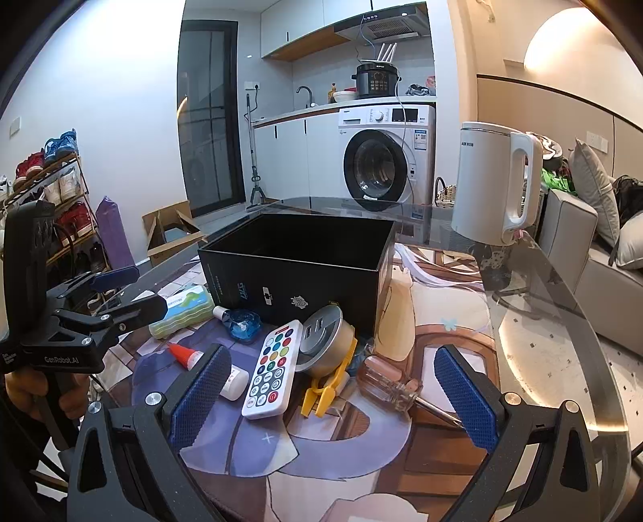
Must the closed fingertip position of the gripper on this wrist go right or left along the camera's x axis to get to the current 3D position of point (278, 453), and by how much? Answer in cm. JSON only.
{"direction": "left", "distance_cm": 3.6}

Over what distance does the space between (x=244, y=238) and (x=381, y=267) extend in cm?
18.1

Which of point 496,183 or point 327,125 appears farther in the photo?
point 327,125

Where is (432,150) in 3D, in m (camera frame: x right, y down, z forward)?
(0.516, -0.667, 1.094)

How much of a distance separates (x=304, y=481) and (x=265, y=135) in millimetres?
2455

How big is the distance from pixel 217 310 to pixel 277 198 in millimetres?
2205

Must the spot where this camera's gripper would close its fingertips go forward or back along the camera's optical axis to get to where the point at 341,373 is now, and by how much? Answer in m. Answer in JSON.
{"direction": "forward", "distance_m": 0.031}

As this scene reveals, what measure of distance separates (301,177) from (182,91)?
145.4 centimetres

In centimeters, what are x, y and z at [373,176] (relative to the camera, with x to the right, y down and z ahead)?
(25.2, -64.1, 145.5)

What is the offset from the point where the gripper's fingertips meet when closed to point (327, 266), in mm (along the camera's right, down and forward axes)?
(-6, -45, 50)

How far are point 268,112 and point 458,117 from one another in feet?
6.46

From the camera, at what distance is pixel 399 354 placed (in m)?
0.20

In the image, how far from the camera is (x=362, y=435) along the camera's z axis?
0.447 ft

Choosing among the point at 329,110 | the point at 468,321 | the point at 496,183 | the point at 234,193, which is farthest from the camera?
the point at 234,193

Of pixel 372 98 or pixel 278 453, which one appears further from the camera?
pixel 372 98

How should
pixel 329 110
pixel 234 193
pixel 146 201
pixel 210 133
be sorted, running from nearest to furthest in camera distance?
pixel 146 201
pixel 329 110
pixel 210 133
pixel 234 193

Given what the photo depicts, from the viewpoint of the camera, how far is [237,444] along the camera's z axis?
5.04 inches

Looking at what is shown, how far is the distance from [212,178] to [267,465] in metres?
2.46

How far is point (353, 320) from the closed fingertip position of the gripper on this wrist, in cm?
6.8

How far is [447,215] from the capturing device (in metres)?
0.55

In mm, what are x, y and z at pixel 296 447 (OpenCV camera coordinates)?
(-24, 108, 130)

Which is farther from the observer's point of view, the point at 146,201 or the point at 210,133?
the point at 210,133

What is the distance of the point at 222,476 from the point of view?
0.10 meters

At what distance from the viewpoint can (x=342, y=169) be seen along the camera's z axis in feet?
5.16

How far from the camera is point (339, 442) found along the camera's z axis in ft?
0.43

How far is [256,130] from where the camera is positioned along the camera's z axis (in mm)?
2024

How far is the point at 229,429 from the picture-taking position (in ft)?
0.45
